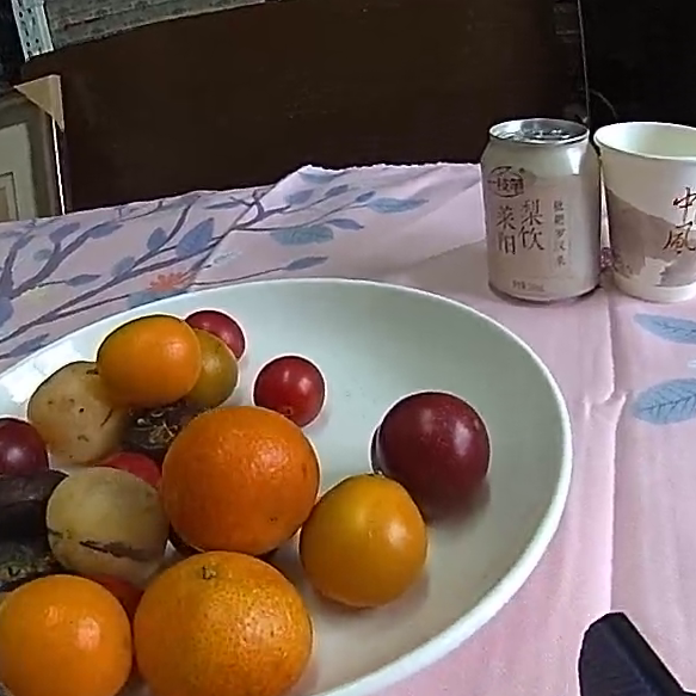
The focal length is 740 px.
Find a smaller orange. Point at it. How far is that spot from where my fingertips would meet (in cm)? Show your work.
Where the fingertips would meet: pixel (295, 621), depth ≈ 12.9 cm
Smaller orange: pixel (148, 361), depth ≈ 27.9 cm
Ahead = object depth - fingertip depth = 27.9 - 12.9 = 15.0 cm
Right of the fingertips ≈ -5.5 cm
Down from the fingertips ≈ -5.8 cm
Distance = √(ahead² + right² + down²) = √(15.0² + (-5.5)² + (-5.8)²) = 17.0 cm
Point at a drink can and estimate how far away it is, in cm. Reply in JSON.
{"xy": [539, 166], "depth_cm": 33.5}
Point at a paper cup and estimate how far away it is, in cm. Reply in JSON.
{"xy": [658, 172], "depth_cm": 30.8}
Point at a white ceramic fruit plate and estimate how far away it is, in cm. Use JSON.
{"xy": [380, 344], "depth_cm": 33.4}
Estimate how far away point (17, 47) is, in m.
1.20
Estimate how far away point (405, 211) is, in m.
0.51
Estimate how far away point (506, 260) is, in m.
0.37
